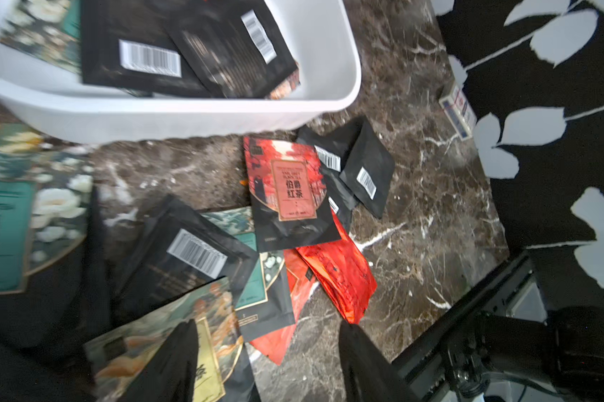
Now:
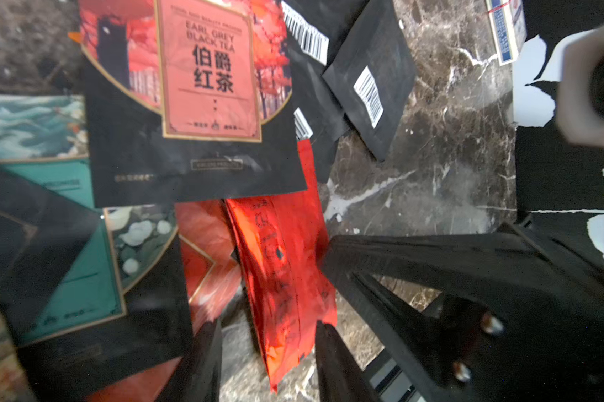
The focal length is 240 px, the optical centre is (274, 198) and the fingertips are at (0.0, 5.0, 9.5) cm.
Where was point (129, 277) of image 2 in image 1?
[267, 282]
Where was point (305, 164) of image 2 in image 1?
[338, 225]
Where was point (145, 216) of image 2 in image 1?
[272, 254]
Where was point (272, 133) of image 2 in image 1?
[320, 212]
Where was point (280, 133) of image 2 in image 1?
[324, 212]
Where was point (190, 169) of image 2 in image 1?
[289, 233]
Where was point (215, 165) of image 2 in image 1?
[299, 231]
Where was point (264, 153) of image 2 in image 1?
[318, 223]
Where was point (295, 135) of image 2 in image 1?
[330, 211]
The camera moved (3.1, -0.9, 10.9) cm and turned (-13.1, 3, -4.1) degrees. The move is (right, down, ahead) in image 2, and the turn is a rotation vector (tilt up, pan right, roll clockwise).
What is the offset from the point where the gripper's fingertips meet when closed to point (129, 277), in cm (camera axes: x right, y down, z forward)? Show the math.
Same point in image 1: (267, 282)
Lens distortion: small
Corrected for the turn = (267, 282) rotated by (13.1, -3, 4.1) degrees = (251, 223)
Parallax in x = 251 - 129 = 122 px
Pixels from centre = 251 - 274 = -23 px
Depth = (focal length × move right - pixels from centre × move ahead) / parallax = (240 × 3.1 - (-23) × 10.9) / 122 = (744 - (-250.7)) / 122 = 994.7 / 122 = 8.2 cm
Right of the camera ≈ -4.9 cm
Down from the camera ≈ 2.5 cm
Offset = (right, down, depth) - fingertips = (-4.9, 2.5, 8.2) - (0.0, 5.0, 9.5) = (-4.9, -2.5, -1.3) cm
Between the fingers? no
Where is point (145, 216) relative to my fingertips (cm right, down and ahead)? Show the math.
Same point in image 1: (272, 254)
Lens distortion: small
Corrected for the turn = (272, 254) rotated by (13.1, -3, 4.1) degrees = (258, 198)
Parallax in x = 258 - 145 = 113 px
Pixels from centre = 258 - 274 = -16 px
Depth = (focal length × move right - pixels from centre × move ahead) / parallax = (240 × 3.1 - (-16) × 10.9) / 113 = (744 - (-174.4)) / 113 = 918.4 / 113 = 8.1 cm
Right of the camera = (x - centre x) × depth / focal length = (145 - 274) × 8.1 / 240 = -4.4 cm
Down from the camera = (y - centre y) × depth / focal length = (216 - 198) × 8.1 / 240 = 0.6 cm
Offset = (right, down, depth) - fingertips = (-4.4, 0.6, 8.1) - (0.0, 5.0, 9.5) = (-4.4, -4.4, -1.4) cm
Between the fingers? no
